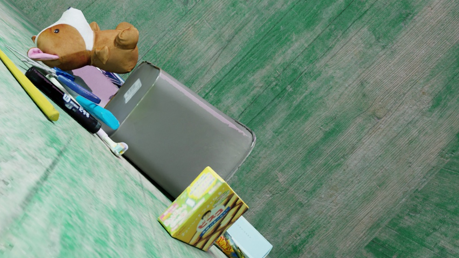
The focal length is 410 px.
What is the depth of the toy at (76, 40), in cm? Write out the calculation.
Opposite edges: (32, 36), (136, 64)
True span: about 19.8 cm
Span in pixels = sqrt((136 - 32)^2 + (64 - 36)^2) = 108 px
Distance = focal length * true span / span in pixels = 410 * 19.8 / 108 = 75.2 cm
